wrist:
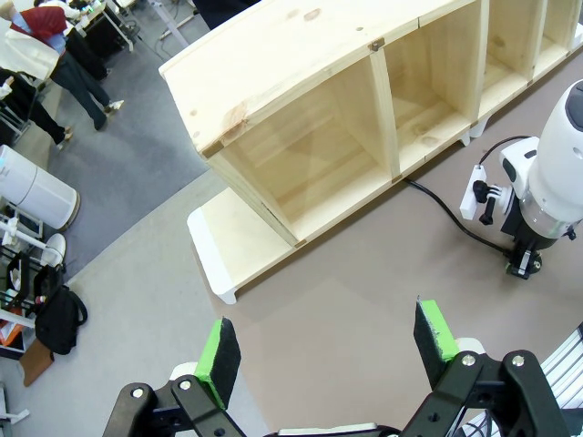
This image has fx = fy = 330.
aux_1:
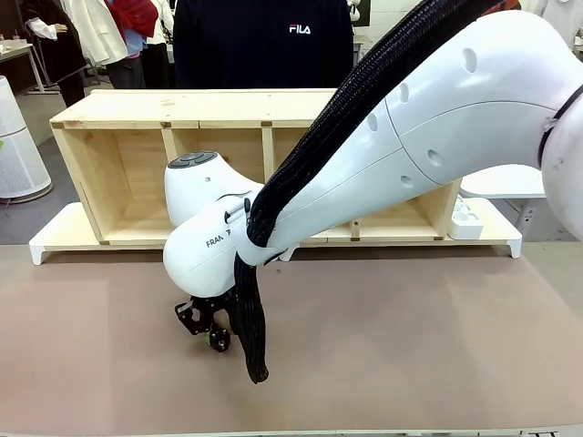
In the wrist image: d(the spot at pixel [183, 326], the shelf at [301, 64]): 126.0 cm.
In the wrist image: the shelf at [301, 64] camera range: 34.0 cm.
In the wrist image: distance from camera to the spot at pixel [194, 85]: 38.8 cm.
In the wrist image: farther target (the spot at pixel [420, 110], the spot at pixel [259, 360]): The spot at pixel [420, 110].
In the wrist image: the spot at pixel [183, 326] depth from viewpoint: 134.1 cm.
